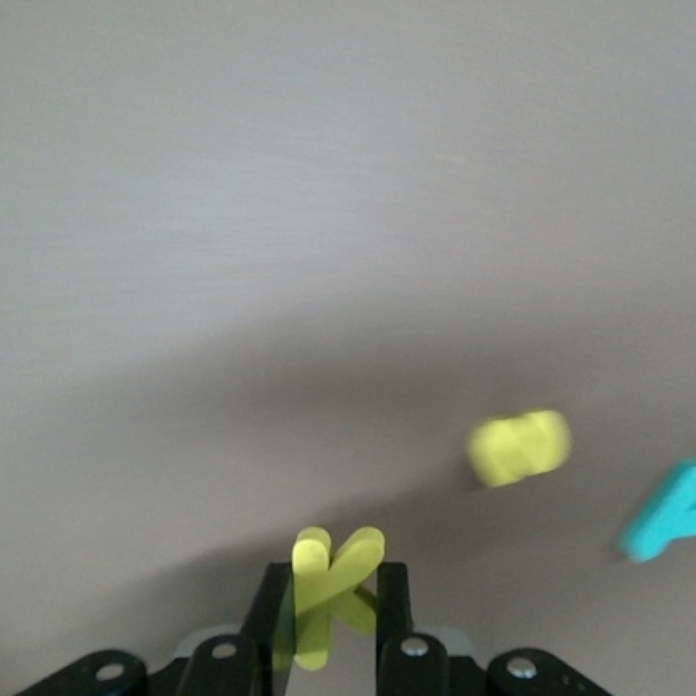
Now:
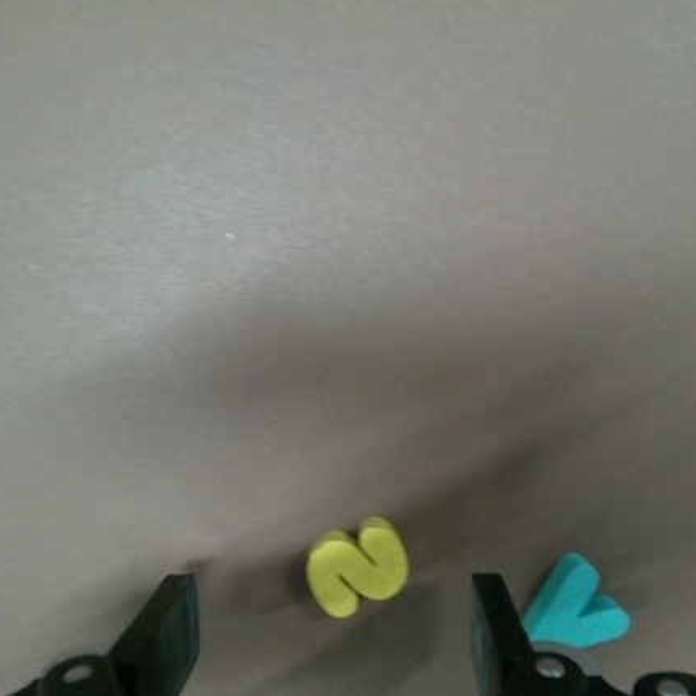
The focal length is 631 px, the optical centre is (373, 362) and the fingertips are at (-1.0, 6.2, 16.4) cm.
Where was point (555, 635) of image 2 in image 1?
[667, 522]
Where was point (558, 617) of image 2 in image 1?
[674, 508]
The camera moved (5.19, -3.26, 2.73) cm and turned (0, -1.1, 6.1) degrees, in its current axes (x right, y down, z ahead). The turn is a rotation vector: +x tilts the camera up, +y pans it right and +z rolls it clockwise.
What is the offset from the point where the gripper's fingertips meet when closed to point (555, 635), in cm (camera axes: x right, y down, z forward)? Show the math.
Match in image 1: (667, 522)
Lens distortion: small
Without the rotation = (667, 522) rotated by (0, 1.1, -6.1) degrees = (697, 490)
Disparity in y = 490 - 635 = -145 px
Pixels from centre = 490 - 362 = 128 px
Depth = (focal length * move down - pixels from centre * move ahead) / disparity = (631 * (-3.26) - 128 * 2.73) / (-145) = (-2057.06 - 349.44) / (-145) = -2406.5 / (-145) = 16.6 cm
Right of the camera = (x - centre x) * depth / focal length = (555 - 373) * 16.6 / 631 = 4.8 cm
Down from the camera = (y - centre y) * depth / focal length = (635 - 362) * 16.6 / 631 = 7.2 cm
From the fingertips = (right, down, depth) - fingertips = (4.8, 7.2, 16.6) - (-1.0, 6.2, 16.4) = (5.8, 1.0, 0.2) cm
Between the fingers? no
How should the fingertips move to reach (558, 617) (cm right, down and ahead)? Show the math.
Match in image 1: (674, 508)
Lens distortion: small
Without the rotation = (674, 508) rotated by (0, 1.1, -6.1) degrees = (703, 476)
Disparity in x = 703 - 558 = 145 px
Pixels from centre = 703 - 373 = 330 px
Depth = (focal length * move right - pixels from centre * move ahead) / disparity = (631 * 5.19 - 330 * 2.73) / 145 = (3274.89 - 900.9) / 145 = 2373.99 / 145 = 16.4 cm
Right of the camera = (x - centre x) * depth / focal length = (558 - 373) * 16.4 / 631 = 4.8 cm
Down from the camera = (y - centre y) * depth / focal length = (617 - 362) * 16.4 / 631 = 6.6 cm
From the fingertips = (right, down, depth) - fingertips = (4.8, 6.6, 16.4) - (-1.0, 6.2, 16.4) = (5.8, 0.4, 0.0) cm
Between the fingers? no
